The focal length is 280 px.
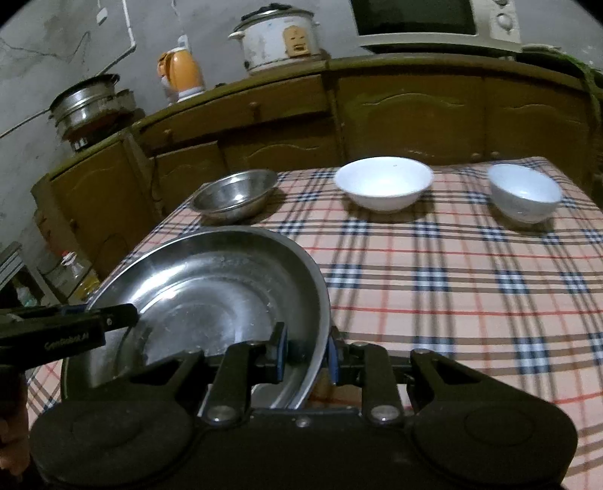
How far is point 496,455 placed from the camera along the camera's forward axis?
1.36 inches

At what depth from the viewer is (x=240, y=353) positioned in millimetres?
87

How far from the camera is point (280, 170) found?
2.649ft

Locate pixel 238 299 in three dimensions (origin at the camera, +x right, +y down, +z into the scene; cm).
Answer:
(-4.6, 2.6, 19.7)

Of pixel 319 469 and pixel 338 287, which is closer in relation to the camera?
pixel 319 469

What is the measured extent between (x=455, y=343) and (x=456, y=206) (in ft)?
0.850

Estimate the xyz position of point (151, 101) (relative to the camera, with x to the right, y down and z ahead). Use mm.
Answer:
(-887, -949, 1270)

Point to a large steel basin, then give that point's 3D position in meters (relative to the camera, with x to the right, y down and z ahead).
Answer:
(211, 286), at (-0.071, 0.017, 0.210)

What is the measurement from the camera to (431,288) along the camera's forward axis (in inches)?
10.93

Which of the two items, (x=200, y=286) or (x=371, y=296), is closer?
(x=200, y=286)

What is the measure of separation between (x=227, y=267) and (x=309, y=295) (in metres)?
0.082

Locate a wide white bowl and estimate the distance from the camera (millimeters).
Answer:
(383, 183), 449 millimeters

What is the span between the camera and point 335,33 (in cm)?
84.2

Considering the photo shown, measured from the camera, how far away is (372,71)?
0.544 m

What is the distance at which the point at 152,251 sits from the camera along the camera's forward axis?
21.8cm

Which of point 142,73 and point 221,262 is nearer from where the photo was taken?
point 221,262

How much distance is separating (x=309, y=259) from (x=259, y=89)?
664 mm

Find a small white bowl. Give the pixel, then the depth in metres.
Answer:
[524,192], 0.337 metres

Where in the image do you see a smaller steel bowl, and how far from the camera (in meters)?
[236,194], 0.529 meters

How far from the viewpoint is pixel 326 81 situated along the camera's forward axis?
0.597 m

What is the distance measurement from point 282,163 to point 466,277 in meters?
0.650
